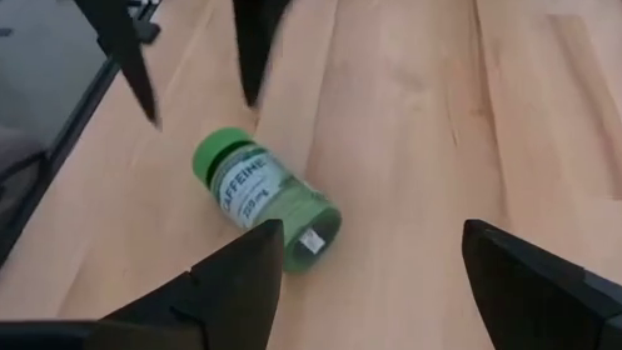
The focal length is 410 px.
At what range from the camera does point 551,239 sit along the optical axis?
24.3cm

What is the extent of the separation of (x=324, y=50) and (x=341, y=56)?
1.8 centimetres

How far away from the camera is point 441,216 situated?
262 mm

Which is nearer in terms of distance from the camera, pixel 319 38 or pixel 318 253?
pixel 318 253

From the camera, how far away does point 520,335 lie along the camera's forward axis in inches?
3.07

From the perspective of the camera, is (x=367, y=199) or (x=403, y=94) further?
(x=403, y=94)

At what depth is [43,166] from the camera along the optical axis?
332 mm

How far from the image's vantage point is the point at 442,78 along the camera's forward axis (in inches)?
13.05

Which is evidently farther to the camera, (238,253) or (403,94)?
(403,94)

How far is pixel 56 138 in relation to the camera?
0.349 metres

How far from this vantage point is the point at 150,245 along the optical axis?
0.917 ft

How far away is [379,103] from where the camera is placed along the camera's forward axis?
32.4cm

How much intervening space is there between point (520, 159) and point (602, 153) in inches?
2.31

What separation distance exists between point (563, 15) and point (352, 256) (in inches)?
12.06

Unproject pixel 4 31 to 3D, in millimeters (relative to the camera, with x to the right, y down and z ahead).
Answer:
(-1422, -669, 1962)

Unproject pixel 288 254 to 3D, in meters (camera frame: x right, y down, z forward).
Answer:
(-0.012, 0.044, 0.228)

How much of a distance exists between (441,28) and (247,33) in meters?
0.227

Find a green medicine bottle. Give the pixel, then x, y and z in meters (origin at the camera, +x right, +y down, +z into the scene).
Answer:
(264, 195), at (-0.026, 0.012, 0.234)
